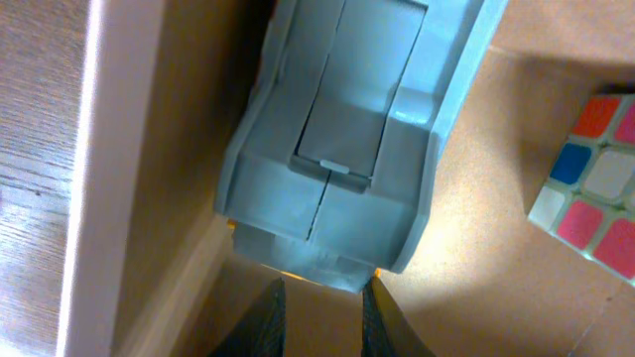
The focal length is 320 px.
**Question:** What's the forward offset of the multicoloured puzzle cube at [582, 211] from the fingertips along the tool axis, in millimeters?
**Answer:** around 29 millimeters

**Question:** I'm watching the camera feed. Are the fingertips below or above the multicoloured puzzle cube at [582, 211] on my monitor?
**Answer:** below

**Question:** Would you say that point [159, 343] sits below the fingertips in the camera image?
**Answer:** yes

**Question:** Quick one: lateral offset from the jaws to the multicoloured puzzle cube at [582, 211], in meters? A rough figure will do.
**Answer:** right by 0.10 meters

